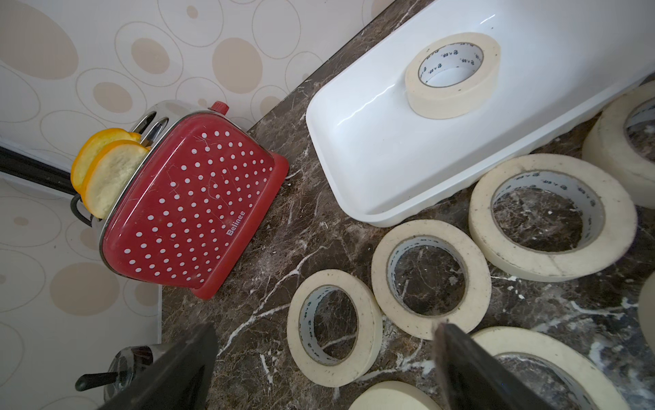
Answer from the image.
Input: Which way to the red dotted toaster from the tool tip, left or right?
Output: left
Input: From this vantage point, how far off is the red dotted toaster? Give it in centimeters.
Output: about 32.6 cm
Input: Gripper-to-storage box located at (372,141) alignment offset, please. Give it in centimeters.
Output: 7.8 cm right and 0.4 cm up
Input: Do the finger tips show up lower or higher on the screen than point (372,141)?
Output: lower
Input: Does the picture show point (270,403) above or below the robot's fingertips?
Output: below
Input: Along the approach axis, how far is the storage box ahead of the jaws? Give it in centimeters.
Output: about 31.8 cm
